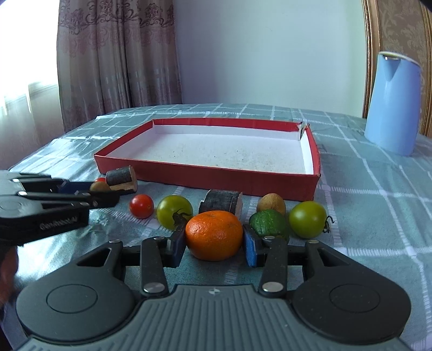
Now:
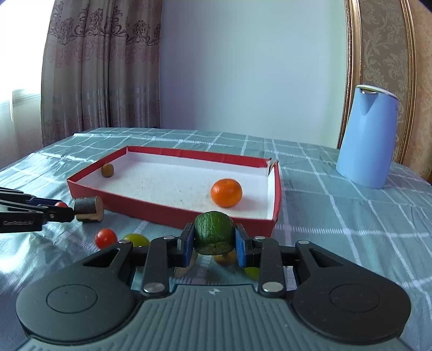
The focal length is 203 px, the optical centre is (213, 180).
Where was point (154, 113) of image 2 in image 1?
[175, 92]
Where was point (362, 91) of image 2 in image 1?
[385, 57]
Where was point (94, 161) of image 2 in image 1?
[120, 136]
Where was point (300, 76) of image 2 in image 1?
[320, 47]
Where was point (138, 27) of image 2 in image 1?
[151, 10]
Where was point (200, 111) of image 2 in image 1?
[222, 87]
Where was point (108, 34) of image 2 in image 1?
[120, 19]
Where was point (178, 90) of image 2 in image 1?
[198, 67]
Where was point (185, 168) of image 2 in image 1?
[216, 136]
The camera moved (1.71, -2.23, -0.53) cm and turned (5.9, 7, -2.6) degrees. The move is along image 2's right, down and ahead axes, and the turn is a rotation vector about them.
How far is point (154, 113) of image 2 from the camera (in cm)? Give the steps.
Match in image 1: (175, 92)
Lens distortion: too large to triangulate
Depth ~ 141.8 cm
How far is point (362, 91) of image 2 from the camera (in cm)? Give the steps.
Match in image 1: (385, 57)
Lens distortion: too large to triangulate
Depth ~ 32.4 cm
